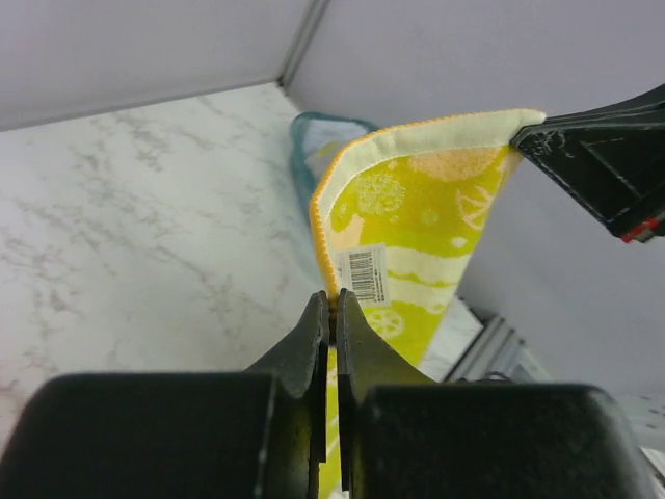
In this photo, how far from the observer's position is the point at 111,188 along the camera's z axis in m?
0.606

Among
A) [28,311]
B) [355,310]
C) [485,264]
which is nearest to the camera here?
[355,310]

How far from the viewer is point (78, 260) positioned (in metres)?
0.532

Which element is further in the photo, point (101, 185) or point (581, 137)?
point (101, 185)

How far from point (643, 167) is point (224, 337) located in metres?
0.507

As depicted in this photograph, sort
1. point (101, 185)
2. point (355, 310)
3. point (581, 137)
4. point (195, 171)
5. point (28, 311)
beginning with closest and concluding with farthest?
point (355, 310) → point (581, 137) → point (28, 311) → point (101, 185) → point (195, 171)

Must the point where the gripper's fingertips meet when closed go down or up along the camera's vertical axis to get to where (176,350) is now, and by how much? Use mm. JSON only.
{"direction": "down", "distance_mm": 112}

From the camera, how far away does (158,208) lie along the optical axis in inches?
24.63

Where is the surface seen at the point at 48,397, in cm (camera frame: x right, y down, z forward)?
(-2.4, 1.2, 3.4)

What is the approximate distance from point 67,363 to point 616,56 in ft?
2.753

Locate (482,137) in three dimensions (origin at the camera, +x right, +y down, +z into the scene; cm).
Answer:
(8.4, -6.6, 23.6)

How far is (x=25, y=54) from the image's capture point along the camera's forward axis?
0.530 m

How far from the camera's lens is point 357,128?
83.0 centimetres

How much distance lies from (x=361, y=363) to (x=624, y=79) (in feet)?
2.316

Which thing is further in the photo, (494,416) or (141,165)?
(141,165)

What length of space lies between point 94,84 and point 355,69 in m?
0.489

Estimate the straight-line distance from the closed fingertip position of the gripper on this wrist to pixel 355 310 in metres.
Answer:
0.028

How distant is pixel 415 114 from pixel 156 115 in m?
0.486

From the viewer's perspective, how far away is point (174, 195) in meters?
0.650

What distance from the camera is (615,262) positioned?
68.8 cm

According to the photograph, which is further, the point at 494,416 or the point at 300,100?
the point at 300,100

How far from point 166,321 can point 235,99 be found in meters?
0.498

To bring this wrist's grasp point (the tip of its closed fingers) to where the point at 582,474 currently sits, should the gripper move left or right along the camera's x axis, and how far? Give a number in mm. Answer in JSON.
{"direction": "right", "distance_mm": 19}

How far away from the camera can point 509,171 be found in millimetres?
242

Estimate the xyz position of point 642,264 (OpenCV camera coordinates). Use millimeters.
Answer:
(502, 22, 665)

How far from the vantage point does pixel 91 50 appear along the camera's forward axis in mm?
585

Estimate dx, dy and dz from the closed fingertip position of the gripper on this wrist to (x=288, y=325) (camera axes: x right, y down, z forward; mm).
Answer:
(-76, 96, 478)
